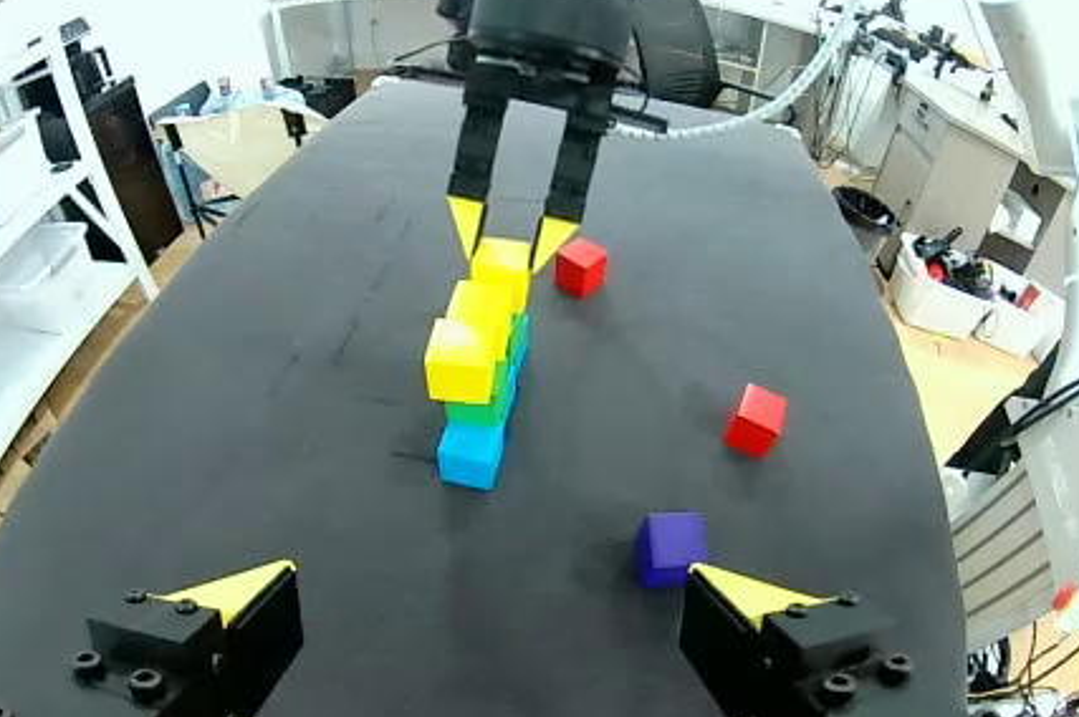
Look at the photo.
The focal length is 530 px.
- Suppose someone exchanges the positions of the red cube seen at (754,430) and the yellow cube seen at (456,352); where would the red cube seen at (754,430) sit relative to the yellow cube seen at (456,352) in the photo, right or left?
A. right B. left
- B
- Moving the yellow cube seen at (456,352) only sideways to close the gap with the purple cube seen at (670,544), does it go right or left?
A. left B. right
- B
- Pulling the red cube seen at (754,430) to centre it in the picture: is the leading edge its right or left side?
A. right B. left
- B
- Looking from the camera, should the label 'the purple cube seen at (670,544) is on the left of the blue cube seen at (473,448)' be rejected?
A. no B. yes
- B
